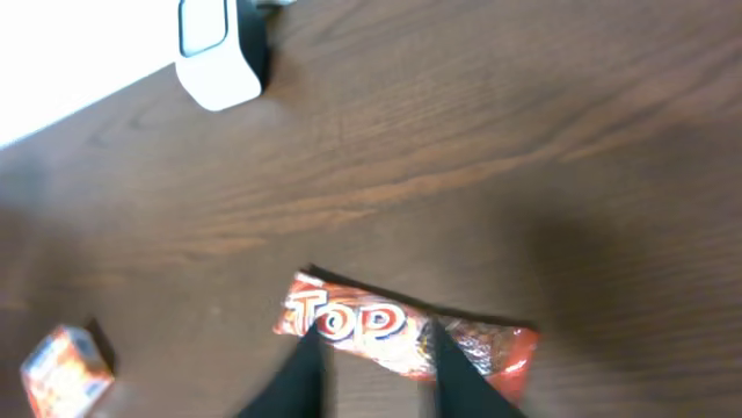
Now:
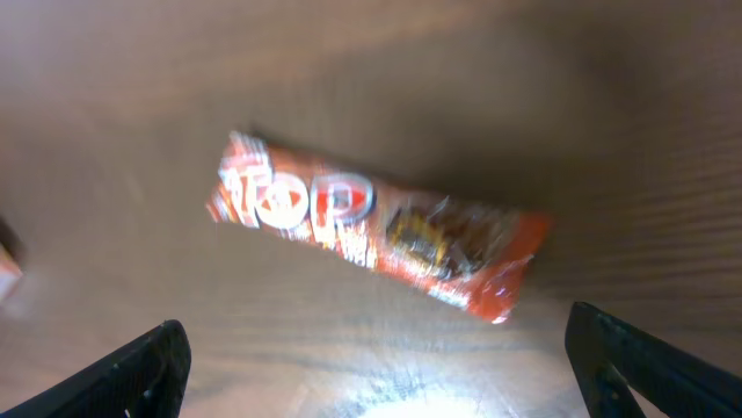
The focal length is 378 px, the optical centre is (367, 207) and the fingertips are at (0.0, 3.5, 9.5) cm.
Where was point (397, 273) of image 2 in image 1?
[423, 377]
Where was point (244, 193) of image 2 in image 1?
[303, 315]
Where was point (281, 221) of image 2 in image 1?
[331, 336]
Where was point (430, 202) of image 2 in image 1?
[447, 324]
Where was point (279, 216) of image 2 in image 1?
[330, 332]
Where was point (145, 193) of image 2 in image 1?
[222, 314]
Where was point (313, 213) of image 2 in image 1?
[357, 330]
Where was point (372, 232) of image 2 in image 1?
[403, 345]
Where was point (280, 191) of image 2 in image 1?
[332, 315]
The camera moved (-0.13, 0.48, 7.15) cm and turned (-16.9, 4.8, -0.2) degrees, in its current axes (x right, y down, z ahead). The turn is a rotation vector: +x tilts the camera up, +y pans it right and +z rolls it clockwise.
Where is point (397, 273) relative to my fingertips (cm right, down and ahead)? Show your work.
In image 1: (423, 377)
Lens distortion: small, but the shift is too small to rely on once the turn is undone
Estimated depth ≈ 18.4 cm
Right of the camera = (x - centre x) * depth / focal length = (397 - 367) * 18.4 / 378 = 1.5 cm
Down from the camera = (y - centre y) * depth / focal length = (273 - 207) * 18.4 / 378 = 3.2 cm
From the fingertips = (right, down, depth) - fingertips = (1.5, 3.2, 18.4) - (0.0, 3.5, 9.5) = (1.5, -0.3, 8.9) cm
Between the fingers? no
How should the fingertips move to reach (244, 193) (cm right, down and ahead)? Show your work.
In image 1: (303, 315)
Lens distortion: small
Without the rotation = (303, 315) rotated by (16.9, -4.8, 0.2) degrees = (273, 201)
Disparity in x = 273 - 244 = 29 px
Pixels from centre = 273 - 367 = -94 px
Depth = (focal length * move right - pixels from centre * move ahead) / disparity = (378 * (-0.13) - (-94) * 7.15) / 29 = (-49.14 - (-672.1)) / 29 = 622.96 / 29 = 21.5 cm
Right of the camera = (x - centre x) * depth / focal length = (244 - 367) * 21.5 / 378 = -7.0 cm
Down from the camera = (y - centre y) * depth / focal length = (193 - 207) * 21.5 / 378 = -0.8 cm
From the fingertips = (right, down, depth) - fingertips = (-7.0, -0.8, 21.5) - (0.0, 3.5, 9.5) = (-7.0, -4.3, 12.0) cm
Between the fingers? no
